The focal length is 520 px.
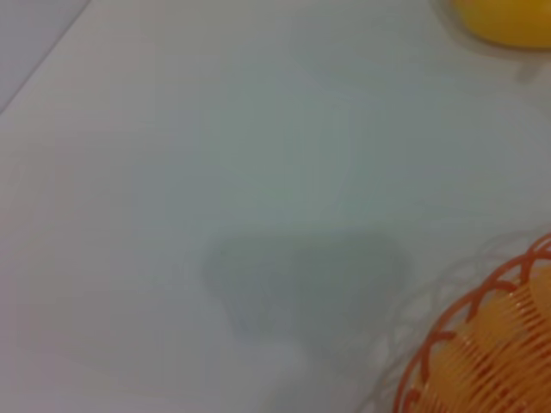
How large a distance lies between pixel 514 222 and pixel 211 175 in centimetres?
17.6

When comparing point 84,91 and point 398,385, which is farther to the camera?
point 84,91

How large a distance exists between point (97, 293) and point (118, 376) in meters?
0.050

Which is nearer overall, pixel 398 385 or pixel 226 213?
pixel 398 385

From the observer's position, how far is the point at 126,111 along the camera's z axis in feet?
1.210

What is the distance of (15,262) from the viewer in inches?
12.41

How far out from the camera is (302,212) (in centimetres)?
30.4

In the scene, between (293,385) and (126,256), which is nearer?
(293,385)

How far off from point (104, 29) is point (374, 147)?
243mm

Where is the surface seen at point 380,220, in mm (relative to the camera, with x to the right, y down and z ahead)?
(62, 7, 294)

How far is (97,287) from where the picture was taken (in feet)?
0.977

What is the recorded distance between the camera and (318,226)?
29.7cm

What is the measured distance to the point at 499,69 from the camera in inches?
13.36

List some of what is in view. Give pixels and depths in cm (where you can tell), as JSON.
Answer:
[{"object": "basket", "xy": [481, 343]}, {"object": "banana", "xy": [508, 18], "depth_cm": 33.0}]

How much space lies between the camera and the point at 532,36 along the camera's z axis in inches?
12.95

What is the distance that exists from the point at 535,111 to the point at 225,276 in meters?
0.209

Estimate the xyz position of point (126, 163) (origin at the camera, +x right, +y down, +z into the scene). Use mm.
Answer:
(-93, -29, 344)

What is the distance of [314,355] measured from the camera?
0.259 metres
